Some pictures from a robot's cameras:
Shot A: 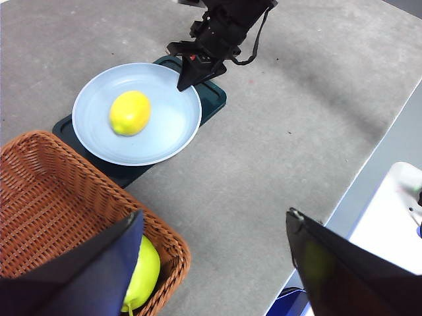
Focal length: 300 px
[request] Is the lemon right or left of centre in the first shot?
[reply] left
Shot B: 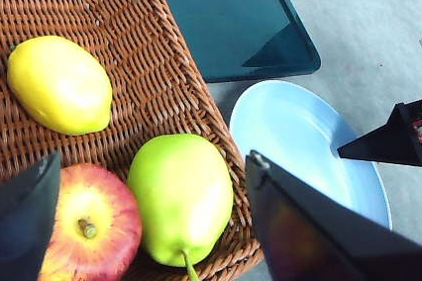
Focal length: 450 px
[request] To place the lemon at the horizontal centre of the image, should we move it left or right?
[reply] right
